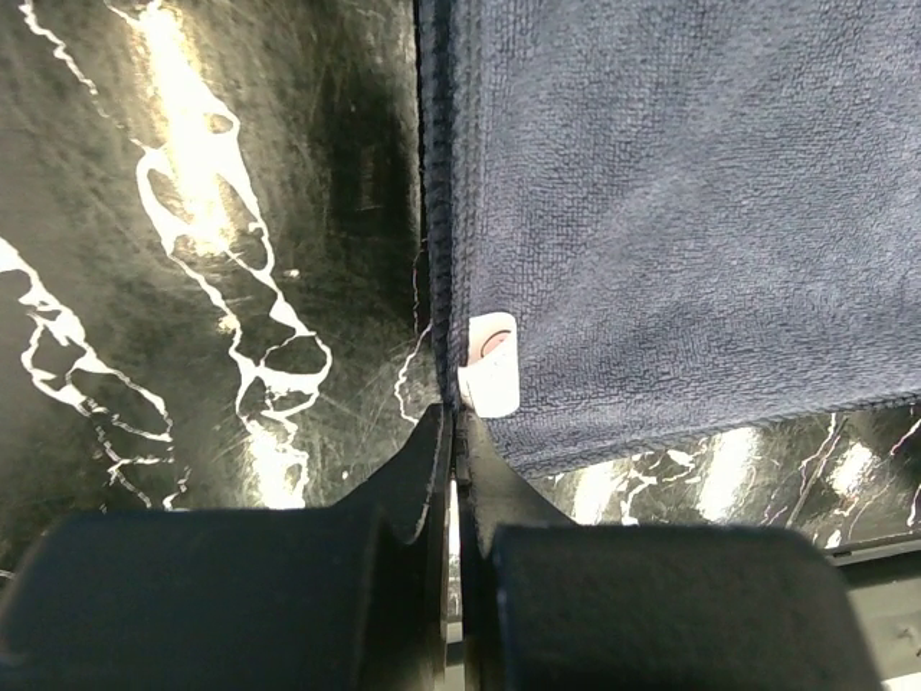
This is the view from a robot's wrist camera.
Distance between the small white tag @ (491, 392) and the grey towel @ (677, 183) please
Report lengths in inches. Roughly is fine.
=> 3
